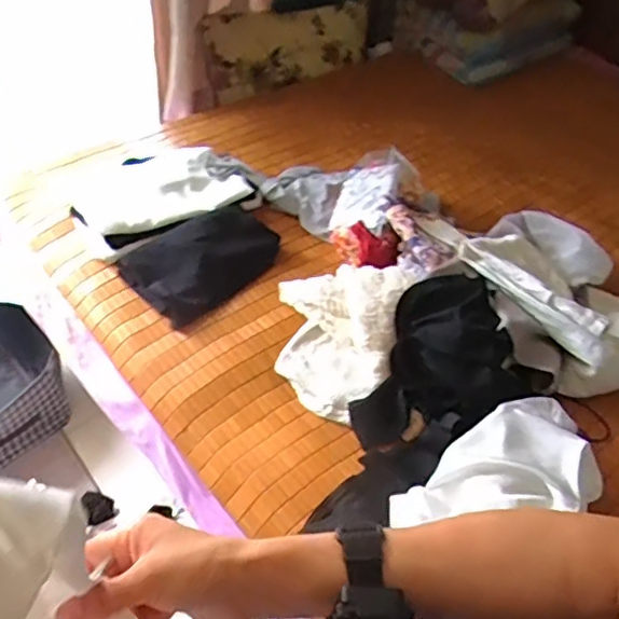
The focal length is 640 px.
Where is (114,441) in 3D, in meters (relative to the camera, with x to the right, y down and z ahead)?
(-0.489, 0.332, 1.597)

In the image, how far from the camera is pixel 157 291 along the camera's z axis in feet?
4.08

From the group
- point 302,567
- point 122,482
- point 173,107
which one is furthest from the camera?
point 173,107

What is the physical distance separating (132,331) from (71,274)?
219mm

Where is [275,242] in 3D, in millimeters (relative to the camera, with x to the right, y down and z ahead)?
(-75, -150, 1412)

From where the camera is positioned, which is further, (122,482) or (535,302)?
(122,482)

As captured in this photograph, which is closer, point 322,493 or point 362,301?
point 322,493

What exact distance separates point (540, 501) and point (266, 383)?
510 millimetres

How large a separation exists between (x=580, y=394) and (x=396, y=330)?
14.68 inches

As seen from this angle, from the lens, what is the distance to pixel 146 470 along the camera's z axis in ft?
5.04

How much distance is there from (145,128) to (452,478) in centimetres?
138.2

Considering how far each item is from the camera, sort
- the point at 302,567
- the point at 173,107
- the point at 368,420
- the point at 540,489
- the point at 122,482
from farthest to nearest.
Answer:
the point at 173,107, the point at 122,482, the point at 368,420, the point at 540,489, the point at 302,567

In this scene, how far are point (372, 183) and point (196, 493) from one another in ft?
2.58

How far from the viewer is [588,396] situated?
1205mm

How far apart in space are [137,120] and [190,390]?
104.7 cm

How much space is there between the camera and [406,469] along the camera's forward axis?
3.475 feet

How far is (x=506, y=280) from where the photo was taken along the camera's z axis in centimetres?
122.0

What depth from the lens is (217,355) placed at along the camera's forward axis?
1217mm

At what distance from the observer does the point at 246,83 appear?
201.6 centimetres

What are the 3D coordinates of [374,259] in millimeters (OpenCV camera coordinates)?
(143, -110, 1391)

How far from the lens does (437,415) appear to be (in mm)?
1120

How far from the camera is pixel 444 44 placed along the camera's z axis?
2.41 m

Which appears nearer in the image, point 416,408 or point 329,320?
point 416,408
